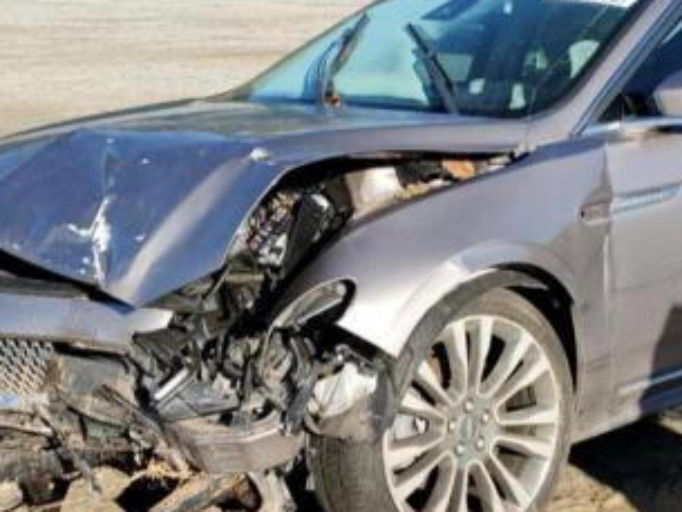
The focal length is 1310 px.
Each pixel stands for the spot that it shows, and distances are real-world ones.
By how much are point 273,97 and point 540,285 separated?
1471mm

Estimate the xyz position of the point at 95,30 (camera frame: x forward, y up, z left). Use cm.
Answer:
(2691, 457, 497)

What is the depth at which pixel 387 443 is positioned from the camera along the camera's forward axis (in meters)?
3.48

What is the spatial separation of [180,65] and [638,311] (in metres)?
15.8

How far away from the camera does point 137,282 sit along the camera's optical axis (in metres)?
3.19

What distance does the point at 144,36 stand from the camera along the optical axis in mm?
25088

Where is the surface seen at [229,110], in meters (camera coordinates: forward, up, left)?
(4.37, 0.48, 0.37)

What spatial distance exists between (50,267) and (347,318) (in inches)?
29.1

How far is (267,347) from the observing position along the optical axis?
328 cm

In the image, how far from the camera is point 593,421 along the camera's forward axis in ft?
13.0

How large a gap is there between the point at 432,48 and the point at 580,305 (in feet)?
3.88

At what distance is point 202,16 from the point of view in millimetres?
31611

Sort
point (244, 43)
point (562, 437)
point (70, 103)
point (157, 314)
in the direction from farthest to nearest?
1. point (244, 43)
2. point (70, 103)
3. point (562, 437)
4. point (157, 314)

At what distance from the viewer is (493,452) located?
3731mm

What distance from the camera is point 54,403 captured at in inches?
130

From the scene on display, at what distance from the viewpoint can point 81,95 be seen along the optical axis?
15547mm

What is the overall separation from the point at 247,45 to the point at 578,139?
19.7 m

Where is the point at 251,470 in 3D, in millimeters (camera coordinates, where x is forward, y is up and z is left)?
(3217, -525, 218)

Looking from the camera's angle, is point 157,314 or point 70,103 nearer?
point 157,314

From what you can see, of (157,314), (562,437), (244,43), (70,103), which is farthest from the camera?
(244,43)

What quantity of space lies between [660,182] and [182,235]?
1.53 m

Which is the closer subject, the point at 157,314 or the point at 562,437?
the point at 157,314

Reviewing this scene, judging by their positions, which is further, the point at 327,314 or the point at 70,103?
the point at 70,103
